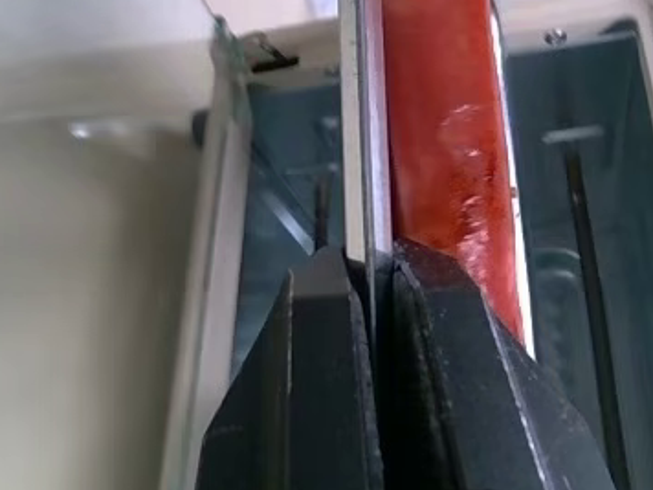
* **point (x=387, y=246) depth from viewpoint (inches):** 3.7
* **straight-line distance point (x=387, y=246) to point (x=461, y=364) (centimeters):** 2.9
